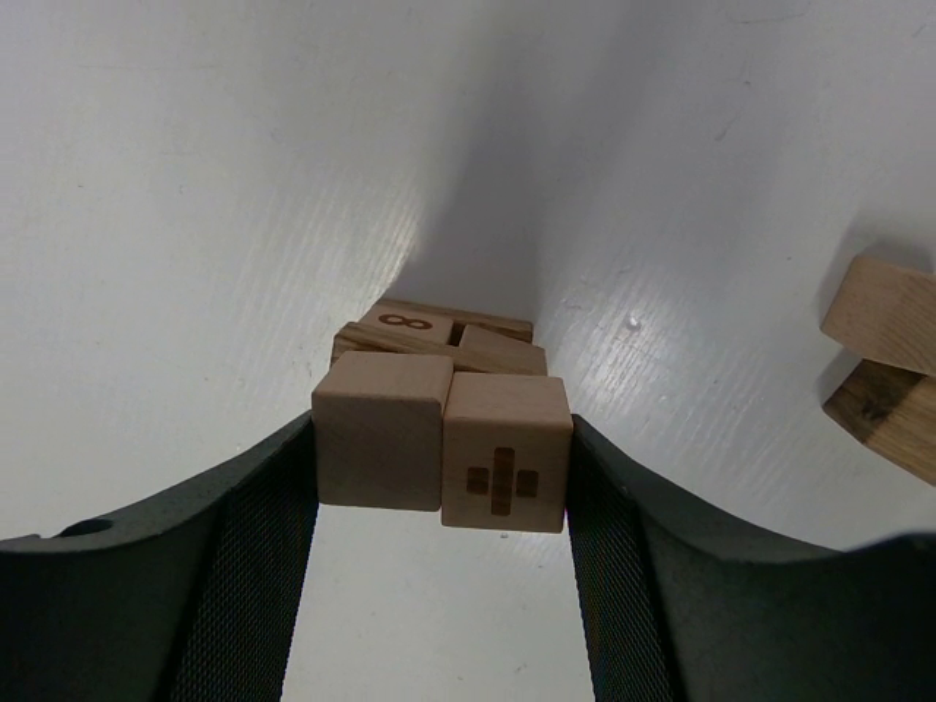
Which direction would be a mistaken instruction for sliding from the plain tan cube at (378,402) over to the plain wood block at (882,313) in this image, left or right?
Answer:
left
If a pointer moved straight across the picture from right to left, would it pass the plain wood block at (882,313) before the plain tan cube at (378,402)?
Answer:
yes
